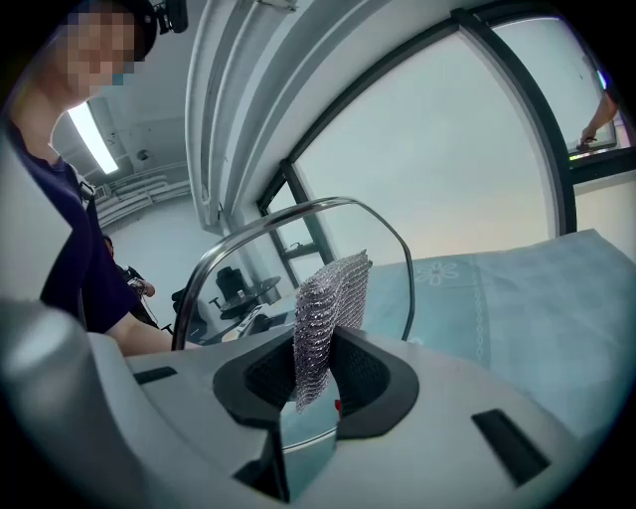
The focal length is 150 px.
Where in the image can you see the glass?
(297, 249)

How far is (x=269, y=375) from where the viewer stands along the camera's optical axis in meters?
0.064

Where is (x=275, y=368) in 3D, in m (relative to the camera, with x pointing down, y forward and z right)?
(0.063, 0.068, -0.022)

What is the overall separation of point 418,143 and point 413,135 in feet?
0.176

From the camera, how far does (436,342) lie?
0.714 feet

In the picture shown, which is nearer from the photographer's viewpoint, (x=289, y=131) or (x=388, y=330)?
(x=388, y=330)

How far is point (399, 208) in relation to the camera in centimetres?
86.3

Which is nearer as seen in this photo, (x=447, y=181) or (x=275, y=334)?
(x=275, y=334)

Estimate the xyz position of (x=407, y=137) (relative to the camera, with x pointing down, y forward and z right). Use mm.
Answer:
(-646, 644, 515)

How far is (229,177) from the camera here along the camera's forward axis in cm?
155.4

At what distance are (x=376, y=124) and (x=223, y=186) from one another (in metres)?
1.890

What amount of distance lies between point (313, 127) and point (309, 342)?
1379 millimetres

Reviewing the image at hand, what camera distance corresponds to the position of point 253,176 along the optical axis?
1399 mm

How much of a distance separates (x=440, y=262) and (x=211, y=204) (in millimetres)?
2591

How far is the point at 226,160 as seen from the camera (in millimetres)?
1197

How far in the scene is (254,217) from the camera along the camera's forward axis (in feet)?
6.879

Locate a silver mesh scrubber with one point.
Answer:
[329,308]

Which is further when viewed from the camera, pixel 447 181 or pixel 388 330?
pixel 447 181

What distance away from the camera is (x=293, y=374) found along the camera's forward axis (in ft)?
0.272
